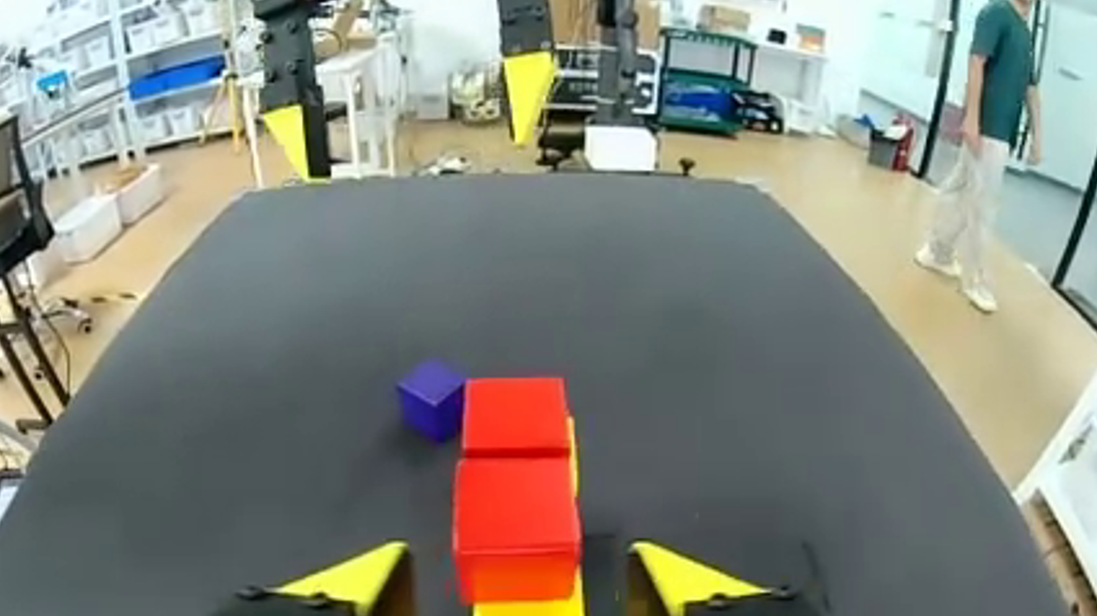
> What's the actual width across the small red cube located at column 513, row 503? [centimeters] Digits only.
3.1
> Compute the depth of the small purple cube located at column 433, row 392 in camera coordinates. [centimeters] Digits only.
29.7
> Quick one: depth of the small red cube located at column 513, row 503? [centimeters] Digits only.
13.4
